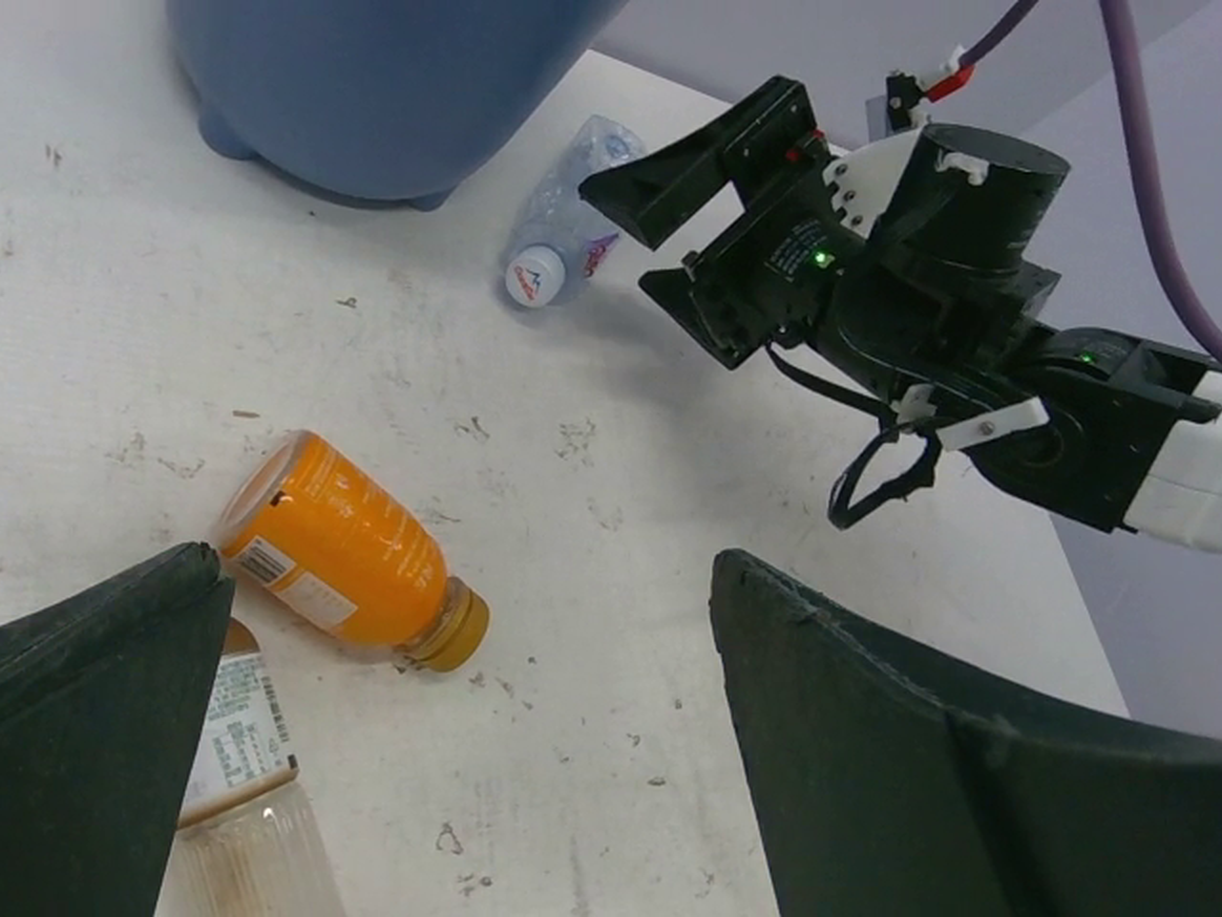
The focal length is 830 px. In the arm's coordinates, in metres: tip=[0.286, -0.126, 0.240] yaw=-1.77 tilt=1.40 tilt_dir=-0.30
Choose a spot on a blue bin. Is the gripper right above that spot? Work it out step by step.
Blue bin: at (375, 94)
Spot straight below the gripper: (191, 744)
Offset right in the picture ≈ 0.011 m
Offset up in the picture ≈ 0.275 m
Picture right, in the arm's axes = (cos(yaw), sin(yaw)) = (cos(-1.77), sin(-1.77)) = (-0.198, -0.980)
Picture up, in the arm's axes = (-sin(yaw), cos(yaw)) = (0.980, -0.198)
Move = offset right × picture right + offset up × picture up = 0.011 × (-0.198, -0.980) + 0.275 × (0.980, -0.198) = (0.267, -0.065) m
Goal = tip + move = (0.286, -0.126) + (0.267, -0.065) = (0.553, -0.191) m
Distance to move = √(0.267² + (-0.065)²) = 0.275 m
Lined up (within 0.02 m)? 0.275 ≥ 0.02, so no
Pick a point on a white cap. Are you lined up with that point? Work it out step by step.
White cap: at (539, 272)
Spot straight below the gripper: (191, 744)
Offset right in the picture ≈ 0.138 m
Offset up in the picture ≈ 0.269 m
Picture right, in the arm's axes = (cos(yaw), sin(yaw)) = (cos(-1.77), sin(-1.77)) = (-0.198, -0.980)
Picture up, in the arm's axes = (-sin(yaw), cos(yaw)) = (0.980, -0.198)
Move = offset right × picture right + offset up × picture up = 0.138 × (-0.198, -0.980) + 0.269 × (0.980, -0.198) = (0.236, -0.189) m
Goal = tip + move = (0.286, -0.126) + (0.236, -0.189) = (0.522, -0.315) m
Distance to move = √(0.236² + (-0.189)²) = 0.302 m
Lined up (within 0.02 m)? 0.302 ≥ 0.02, so no
